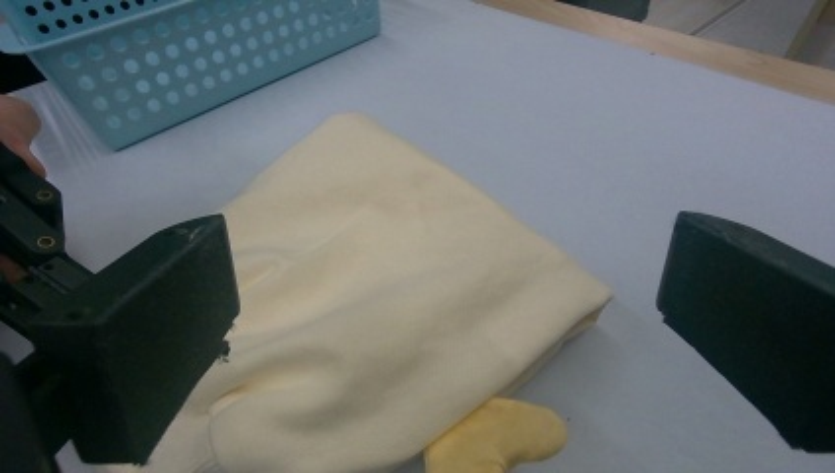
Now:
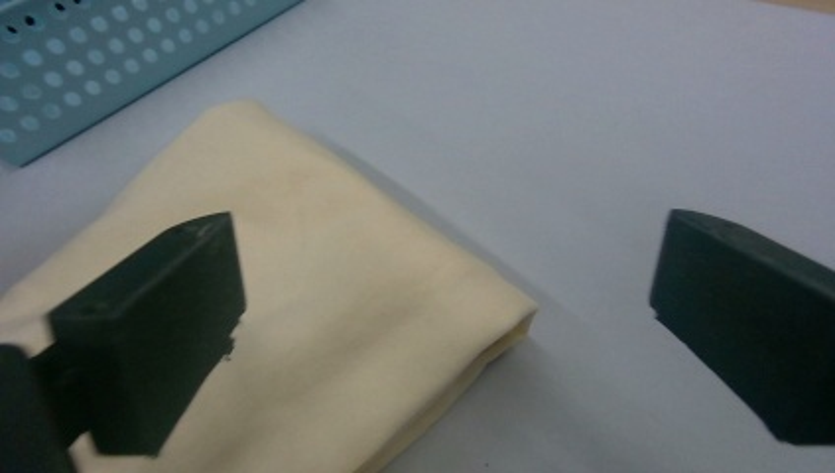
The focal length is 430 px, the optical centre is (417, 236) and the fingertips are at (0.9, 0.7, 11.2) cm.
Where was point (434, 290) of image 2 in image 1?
[539, 271]
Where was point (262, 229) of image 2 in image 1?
[390, 215]
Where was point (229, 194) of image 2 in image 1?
[364, 183]
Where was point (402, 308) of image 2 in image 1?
[514, 282]
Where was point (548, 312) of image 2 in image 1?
[613, 306]
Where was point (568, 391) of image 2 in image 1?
[632, 367]
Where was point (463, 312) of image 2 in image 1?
[564, 288]
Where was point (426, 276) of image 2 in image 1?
[529, 261]
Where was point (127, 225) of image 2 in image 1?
[273, 199]
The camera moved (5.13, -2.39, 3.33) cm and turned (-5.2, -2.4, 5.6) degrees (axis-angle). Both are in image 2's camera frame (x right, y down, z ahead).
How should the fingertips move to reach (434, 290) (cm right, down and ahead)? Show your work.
Match in image 1: (539, 271)
Lens distortion: small
Corrected for the turn = (539, 271) rotated by (5.2, 2.4, -5.6) degrees = (559, 219)
Parallax in x = 559 - 434 = 125 px
Pixels from centre = 559 - 417 = 142 px
Depth = (focal length × move right - pixels from centre × move ahead) / parallax = (430 × 5.13 - 142 × 3.33) / 125 = (2205.9 - 472.86) / 125 = 1733.04 / 125 = 13.9 cm
Right of the camera = (x - centre x) × depth / focal length = (434 - 417) × 13.9 / 430 = 0.5 cm
Down from the camera = (y - centre y) × depth / focal length = (290 - 236) × 13.9 / 430 = 1.7 cm
Offset = (right, down, depth) - fingertips = (0.5, 1.7, 13.9) - (0.9, 0.7, 11.2) = (-0.4, 1.0, 2.7) cm
Is that point where the fingertips would close? no
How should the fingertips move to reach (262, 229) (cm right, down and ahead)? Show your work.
Match in image 1: (390, 215)
Lens distortion: small
Corrected for the turn = (390, 215) rotated by (5.2, 2.4, -5.6) degrees = (404, 178)
Parallax in x = 404 - 262 = 142 px
Pixels from centre = 404 - 417 = -13 px
Depth = (focal length × move right - pixels from centre × move ahead) / parallax = (430 × 5.13 - (-13) × 3.33) / 142 = (2205.9 - (-43.29)) / 142 = 2249.19 / 142 = 15.8 cm
Right of the camera = (x - centre x) × depth / focal length = (262 - 417) × 15.8 / 430 = -5.7 cm
Down from the camera = (y - centre y) × depth / focal length = (229 - 236) × 15.8 / 430 = -0.3 cm
Offset = (right, down, depth) - fingertips = (-5.7, -0.3, 15.8) - (0.9, 0.7, 11.2) = (-6.6, -1.0, 4.6) cm
Is that point where the fingertips would close? no
